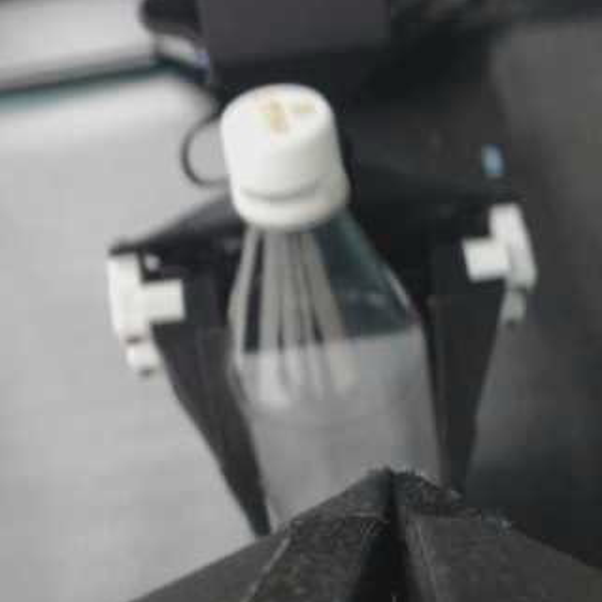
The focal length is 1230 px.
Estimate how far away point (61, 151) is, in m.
0.739
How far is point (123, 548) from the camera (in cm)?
51.8
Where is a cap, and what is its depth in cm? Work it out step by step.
Pixel: (280, 129)
Opposite edges: (226, 169), (339, 146)
Size in pixels = sqrt((339 - 226)**2 + (169 - 146)**2) = 115 px
True size ~ 3.2 cm
Depth = focal length * true size / size in pixels = 1230 * 3.2 / 115 = 34.2 cm
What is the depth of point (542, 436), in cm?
52.5
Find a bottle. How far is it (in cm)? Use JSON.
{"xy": [329, 351], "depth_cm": 37.4}
